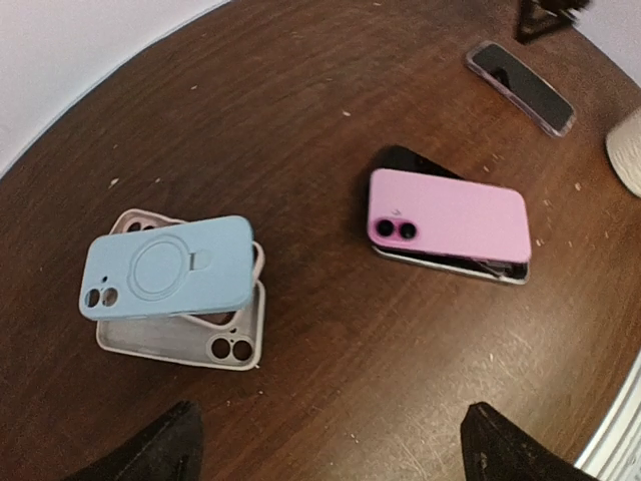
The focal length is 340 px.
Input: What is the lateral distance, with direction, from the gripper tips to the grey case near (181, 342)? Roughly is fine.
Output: 123 mm left
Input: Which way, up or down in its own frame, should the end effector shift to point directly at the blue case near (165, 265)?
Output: Down
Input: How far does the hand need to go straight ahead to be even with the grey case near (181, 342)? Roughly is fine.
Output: About 133 mm
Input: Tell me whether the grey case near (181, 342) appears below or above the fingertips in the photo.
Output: Above
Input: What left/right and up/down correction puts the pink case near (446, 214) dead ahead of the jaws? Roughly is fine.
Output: 92 mm right / 5 mm up
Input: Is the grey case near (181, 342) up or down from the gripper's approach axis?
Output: Down
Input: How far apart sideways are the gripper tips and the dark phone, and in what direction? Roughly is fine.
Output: 71 mm right
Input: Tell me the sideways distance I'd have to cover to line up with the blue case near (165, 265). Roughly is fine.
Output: 127 mm left
